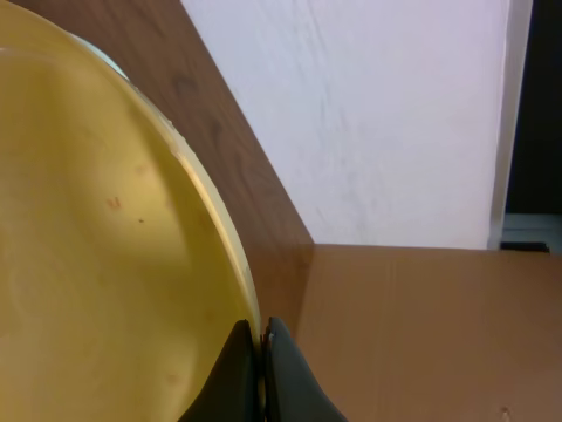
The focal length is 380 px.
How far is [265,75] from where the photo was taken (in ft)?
1.710

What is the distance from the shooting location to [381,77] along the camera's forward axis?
49.0 centimetres

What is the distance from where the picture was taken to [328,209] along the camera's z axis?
768mm

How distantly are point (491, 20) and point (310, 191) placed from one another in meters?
0.392

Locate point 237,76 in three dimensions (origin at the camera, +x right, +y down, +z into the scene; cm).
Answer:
(-6.3, -19.0, 53.3)

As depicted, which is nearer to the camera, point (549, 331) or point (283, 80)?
point (283, 80)

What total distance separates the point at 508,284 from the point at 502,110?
36.2 cm

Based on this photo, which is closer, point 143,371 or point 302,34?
point 143,371

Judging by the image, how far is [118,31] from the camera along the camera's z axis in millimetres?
365

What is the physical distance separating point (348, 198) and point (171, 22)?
17.05 inches

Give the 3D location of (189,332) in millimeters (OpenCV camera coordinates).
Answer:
(-28, 37, 113)

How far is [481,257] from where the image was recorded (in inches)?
30.00

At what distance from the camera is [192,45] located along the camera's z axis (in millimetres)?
474

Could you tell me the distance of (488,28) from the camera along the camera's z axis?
41.8 centimetres

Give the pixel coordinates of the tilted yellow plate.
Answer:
(54, 235)

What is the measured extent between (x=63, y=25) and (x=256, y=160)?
0.365 metres

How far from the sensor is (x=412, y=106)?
51.9 cm

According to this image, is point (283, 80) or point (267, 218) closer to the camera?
point (283, 80)
